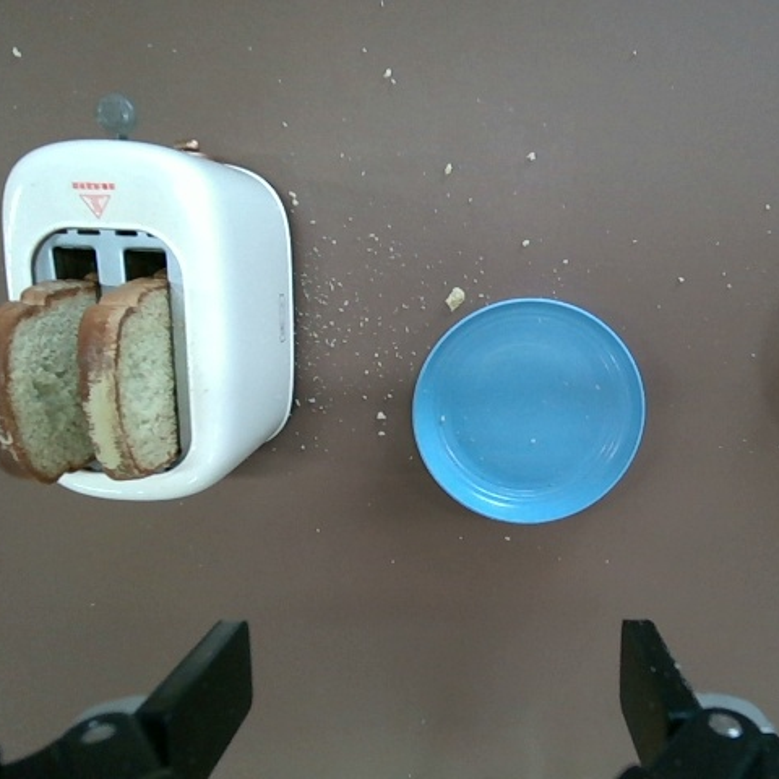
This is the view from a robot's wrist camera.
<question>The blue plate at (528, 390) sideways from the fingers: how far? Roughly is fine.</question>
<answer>right: 5 cm</answer>
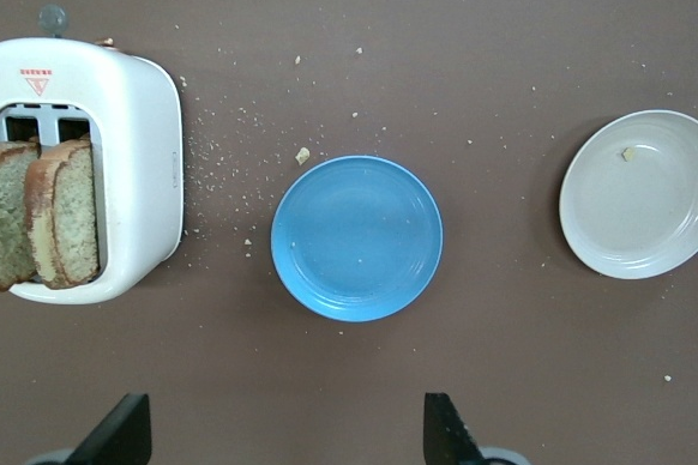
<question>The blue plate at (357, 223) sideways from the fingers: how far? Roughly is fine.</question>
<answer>right: 6 cm</answer>
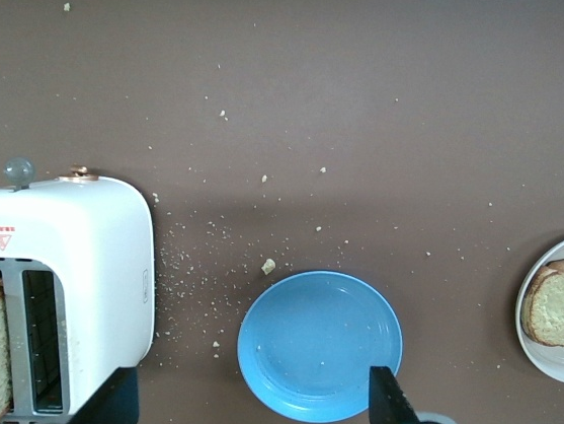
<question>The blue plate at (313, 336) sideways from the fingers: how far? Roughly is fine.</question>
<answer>right: 5 cm</answer>
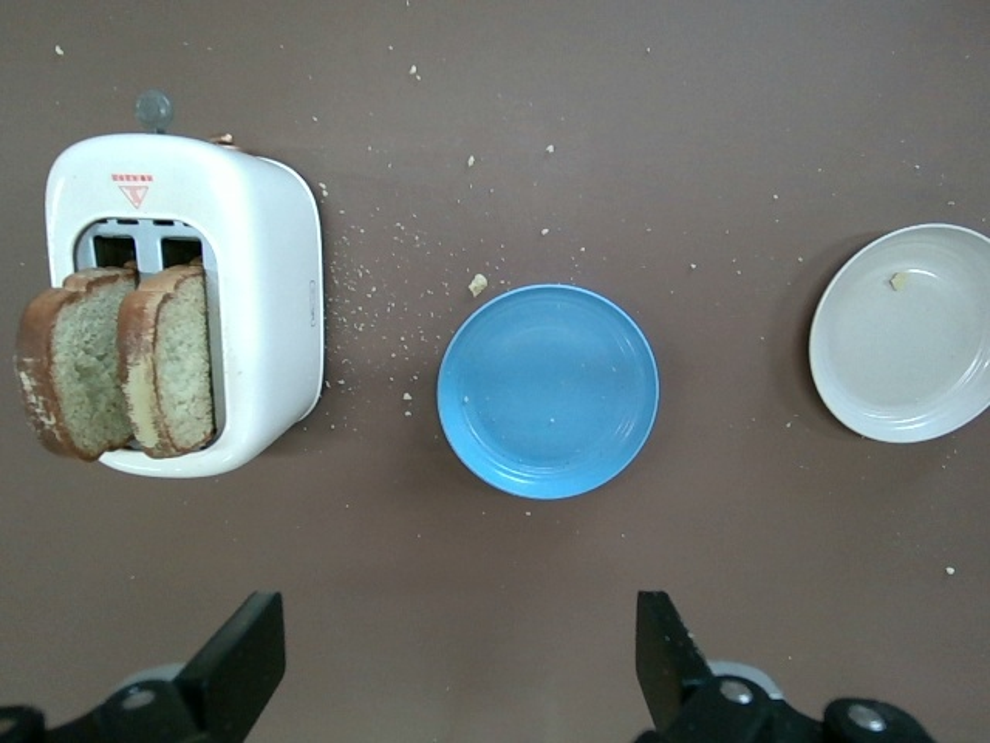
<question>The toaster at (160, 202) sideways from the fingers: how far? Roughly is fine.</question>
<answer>left: 20 cm</answer>
